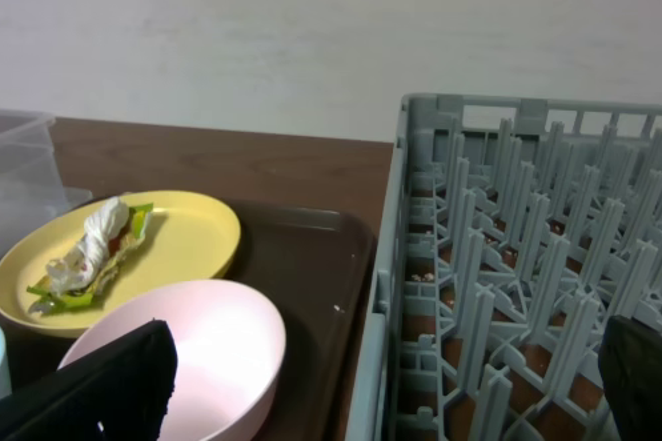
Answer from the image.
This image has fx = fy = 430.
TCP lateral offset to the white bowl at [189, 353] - left 0.123 m
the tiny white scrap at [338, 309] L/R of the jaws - left
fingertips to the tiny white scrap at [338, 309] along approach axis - 0.196 m
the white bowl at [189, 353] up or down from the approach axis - down
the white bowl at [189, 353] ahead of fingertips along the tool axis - 0.139 m
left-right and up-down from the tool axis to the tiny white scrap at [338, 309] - left 0.032 m and down 0.145 m
